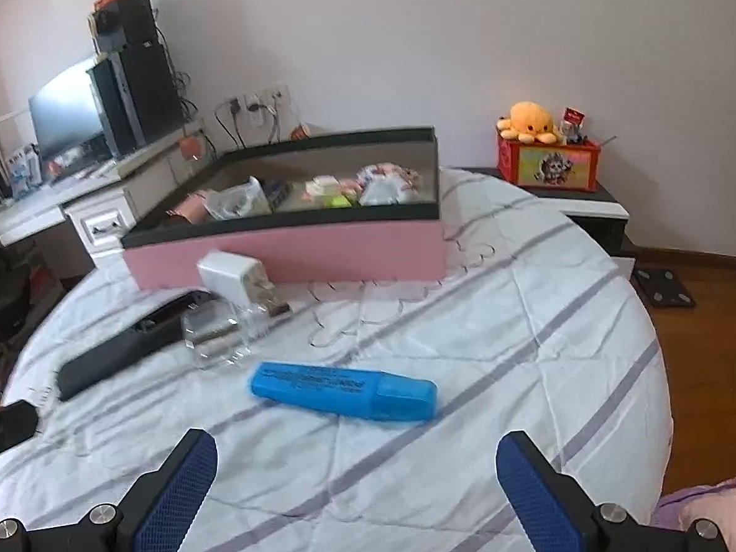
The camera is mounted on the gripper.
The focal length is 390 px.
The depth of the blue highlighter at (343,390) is 0.19 m.
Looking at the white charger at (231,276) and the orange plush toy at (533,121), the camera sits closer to the white charger.
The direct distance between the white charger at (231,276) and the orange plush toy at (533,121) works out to 1.11 m.
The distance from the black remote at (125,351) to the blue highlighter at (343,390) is 0.17 m.
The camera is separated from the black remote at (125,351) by 0.24 m.
